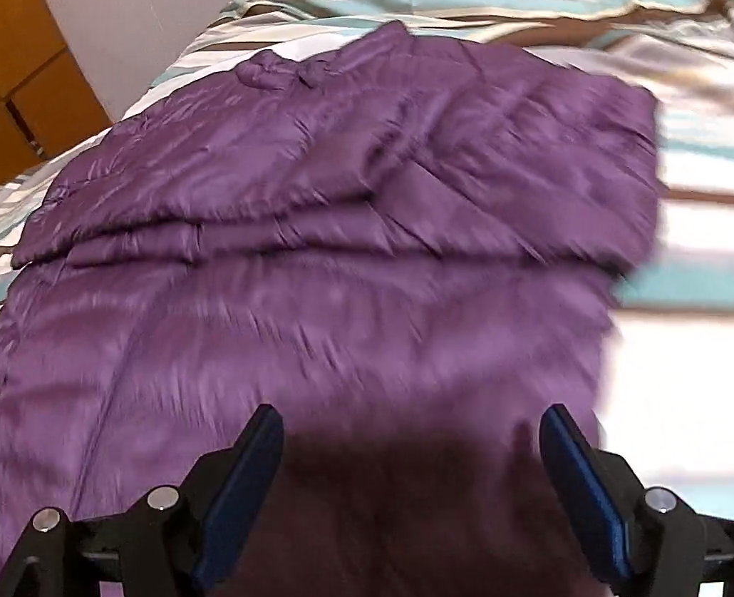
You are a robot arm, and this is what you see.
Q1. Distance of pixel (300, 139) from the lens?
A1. Around 25.3 cm

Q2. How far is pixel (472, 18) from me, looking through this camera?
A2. Around 65.3 cm

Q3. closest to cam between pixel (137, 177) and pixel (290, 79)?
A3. Pixel (137, 177)

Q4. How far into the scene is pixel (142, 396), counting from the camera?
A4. Around 18.6 cm

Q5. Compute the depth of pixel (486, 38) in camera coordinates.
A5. Around 37.1 cm

